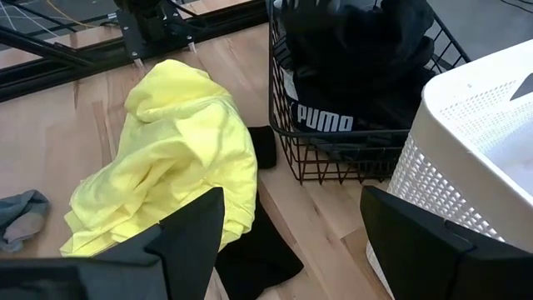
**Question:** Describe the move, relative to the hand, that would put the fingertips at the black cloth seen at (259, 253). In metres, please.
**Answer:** left: 0.024, down: 0.151 and forward: 0.135

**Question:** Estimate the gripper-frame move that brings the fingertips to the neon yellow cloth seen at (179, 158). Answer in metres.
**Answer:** left: 0.106, down: 0.051 and forward: 0.160

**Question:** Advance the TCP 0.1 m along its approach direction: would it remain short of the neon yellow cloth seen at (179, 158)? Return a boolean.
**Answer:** true

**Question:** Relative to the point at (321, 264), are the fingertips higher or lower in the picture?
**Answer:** higher

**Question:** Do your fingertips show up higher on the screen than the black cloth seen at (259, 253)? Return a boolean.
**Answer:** true

